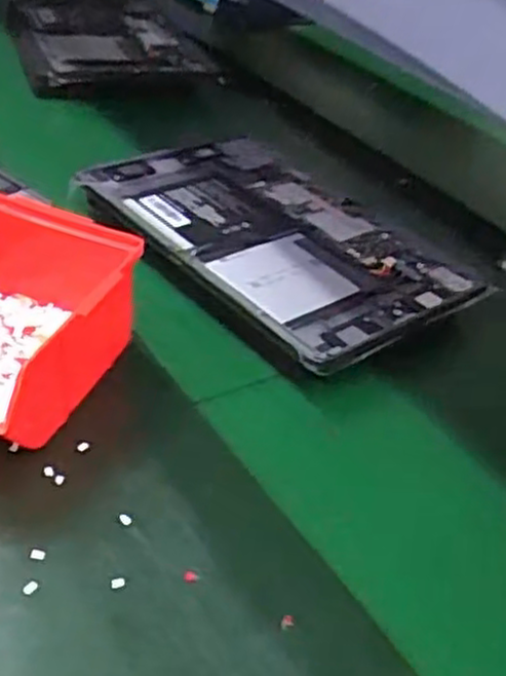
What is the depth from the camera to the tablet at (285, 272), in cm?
55.7
